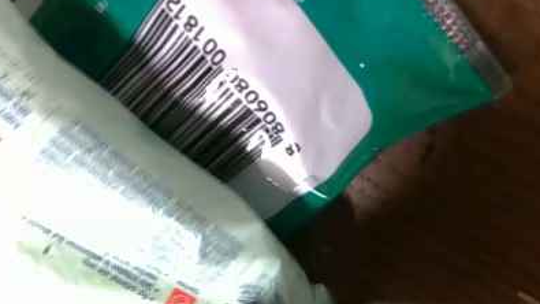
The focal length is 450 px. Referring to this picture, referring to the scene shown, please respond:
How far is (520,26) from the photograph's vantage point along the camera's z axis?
0.083 metres

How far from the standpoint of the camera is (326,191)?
0.090 meters

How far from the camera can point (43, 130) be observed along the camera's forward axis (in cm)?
8.3

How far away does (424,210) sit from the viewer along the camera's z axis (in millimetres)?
94

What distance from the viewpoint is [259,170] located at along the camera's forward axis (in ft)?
0.301

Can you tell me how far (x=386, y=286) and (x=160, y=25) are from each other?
0.074 metres

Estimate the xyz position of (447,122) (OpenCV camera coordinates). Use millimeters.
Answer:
(36, -6, 89)

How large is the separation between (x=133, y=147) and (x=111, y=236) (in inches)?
0.71

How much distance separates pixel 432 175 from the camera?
0.302 feet

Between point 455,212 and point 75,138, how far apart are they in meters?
0.077

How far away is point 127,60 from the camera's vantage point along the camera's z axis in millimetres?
94

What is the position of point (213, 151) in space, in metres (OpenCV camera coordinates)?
(-0.012, 0.000, 0.093)

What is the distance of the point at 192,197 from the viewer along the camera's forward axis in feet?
0.284

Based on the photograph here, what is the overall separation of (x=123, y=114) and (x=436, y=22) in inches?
2.45

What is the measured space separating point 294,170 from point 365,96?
0.020 meters

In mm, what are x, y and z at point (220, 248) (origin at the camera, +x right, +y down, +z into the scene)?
(-10, 19, 86)

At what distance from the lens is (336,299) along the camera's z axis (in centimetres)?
10.4
